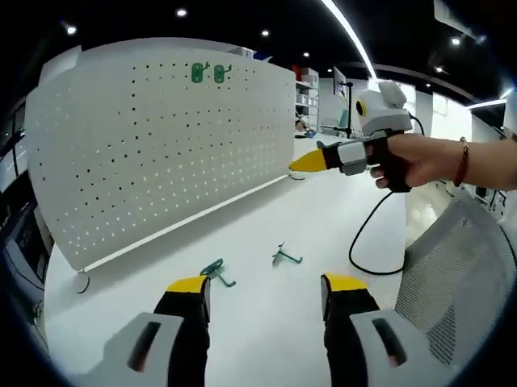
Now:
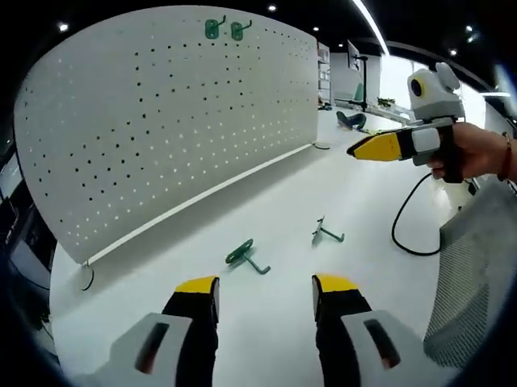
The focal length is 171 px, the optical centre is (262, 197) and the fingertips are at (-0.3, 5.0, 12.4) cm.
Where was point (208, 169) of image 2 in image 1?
[191, 199]
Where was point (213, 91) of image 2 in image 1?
[197, 130]
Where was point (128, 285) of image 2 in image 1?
[119, 292]
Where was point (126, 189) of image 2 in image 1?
[122, 212]
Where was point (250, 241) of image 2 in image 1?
[220, 260]
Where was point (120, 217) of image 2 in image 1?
[116, 234]
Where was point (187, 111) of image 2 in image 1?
[174, 149]
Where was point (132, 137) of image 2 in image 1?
[128, 167]
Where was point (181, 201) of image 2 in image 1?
[166, 225]
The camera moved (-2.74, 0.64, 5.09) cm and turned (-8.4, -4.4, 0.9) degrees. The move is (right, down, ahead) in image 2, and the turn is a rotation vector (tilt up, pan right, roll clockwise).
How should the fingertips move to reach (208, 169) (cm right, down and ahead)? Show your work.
Same point in image 1: (191, 199)
Lens distortion: small
With the camera's turn undone = (191, 199) rotated by (8.4, 4.4, -0.9) degrees = (205, 175)
Parallax in y = 175 − 169 = 6 px, too small to triangulate
Depth ≈ 30.3 cm
Right of the camera ≈ -10.0 cm
Down from the camera ≈ -5.2 cm
Offset = (right, down, depth) − fingertips = (-10.0, -5.2, 30.3) − (-0.3, 5.0, 12.4) = (-9.7, -10.2, 17.9) cm
Would closing now pinch that exact spot? no
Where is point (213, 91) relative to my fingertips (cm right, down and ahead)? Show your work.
Same point in image 1: (197, 130)
Lens distortion: too large to triangulate
Depth ≈ 23.9 cm
Right of the camera ≈ -8.3 cm
Down from the camera ≈ -17.9 cm
Offset = (right, down, depth) − fingertips = (-8.3, -17.9, 23.9) − (-0.3, 5.0, 12.4) = (-8.0, -22.9, 11.5) cm
Would closing now pinch that exact spot? no
